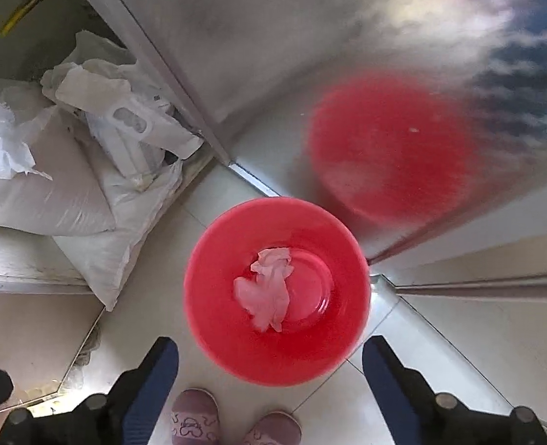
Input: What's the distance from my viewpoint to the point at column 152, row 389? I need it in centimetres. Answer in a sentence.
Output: The point at column 152, row 389 has a depth from the camera of 8 cm.
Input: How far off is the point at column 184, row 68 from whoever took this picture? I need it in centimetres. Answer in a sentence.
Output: The point at column 184, row 68 appears at a camera distance of 25 cm.
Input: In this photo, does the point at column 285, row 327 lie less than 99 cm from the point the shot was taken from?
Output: Yes
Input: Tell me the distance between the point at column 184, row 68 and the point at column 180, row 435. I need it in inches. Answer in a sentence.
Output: Going straight from the point at column 184, row 68 to the point at column 180, row 435 covers 24 in.
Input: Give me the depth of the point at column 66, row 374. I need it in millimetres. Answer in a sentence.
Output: The point at column 66, row 374 appears at a camera distance of 530 mm.
